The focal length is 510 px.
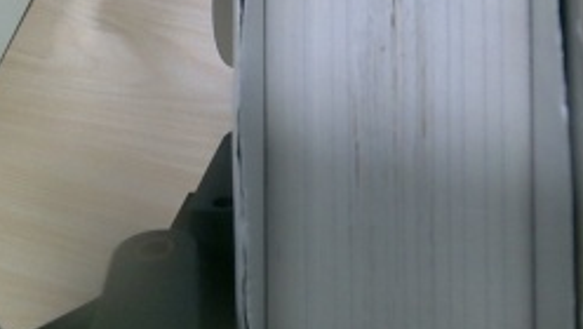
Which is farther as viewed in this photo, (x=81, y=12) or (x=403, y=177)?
(x=81, y=12)

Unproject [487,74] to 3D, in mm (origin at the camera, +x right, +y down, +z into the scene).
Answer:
(25, -12, 64)

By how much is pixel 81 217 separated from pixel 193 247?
0.809 ft

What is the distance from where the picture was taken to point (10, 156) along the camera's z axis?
12.04 inches

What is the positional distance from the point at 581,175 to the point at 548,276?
0.044 ft

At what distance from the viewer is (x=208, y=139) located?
293 millimetres

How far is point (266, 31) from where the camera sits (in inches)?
2.67

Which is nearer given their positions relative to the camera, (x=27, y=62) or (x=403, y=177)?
(x=403, y=177)

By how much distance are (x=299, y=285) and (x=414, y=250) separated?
1.6 centimetres

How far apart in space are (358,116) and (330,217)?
0.01 m

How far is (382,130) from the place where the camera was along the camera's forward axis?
2.60 inches

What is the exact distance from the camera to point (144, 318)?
64 millimetres

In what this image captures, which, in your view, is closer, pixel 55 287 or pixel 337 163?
pixel 337 163

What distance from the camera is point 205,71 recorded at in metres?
0.29

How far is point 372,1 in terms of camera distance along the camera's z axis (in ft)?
0.22

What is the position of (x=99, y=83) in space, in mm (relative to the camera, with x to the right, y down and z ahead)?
(-111, -48, 301)

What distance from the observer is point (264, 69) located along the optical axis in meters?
0.07

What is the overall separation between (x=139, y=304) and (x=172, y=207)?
0.765 feet

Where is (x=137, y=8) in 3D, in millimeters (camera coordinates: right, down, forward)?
(-90, -92, 300)

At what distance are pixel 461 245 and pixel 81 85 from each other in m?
0.28

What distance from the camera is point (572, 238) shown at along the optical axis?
0.208 ft
